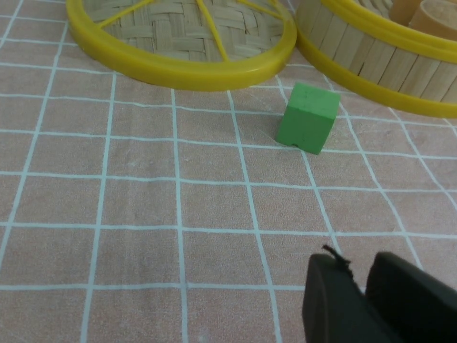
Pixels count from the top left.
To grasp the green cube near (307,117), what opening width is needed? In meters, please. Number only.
0.034
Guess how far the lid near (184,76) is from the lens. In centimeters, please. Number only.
33.7
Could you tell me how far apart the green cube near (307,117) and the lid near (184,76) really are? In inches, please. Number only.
4.0
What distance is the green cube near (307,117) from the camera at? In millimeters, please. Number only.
299
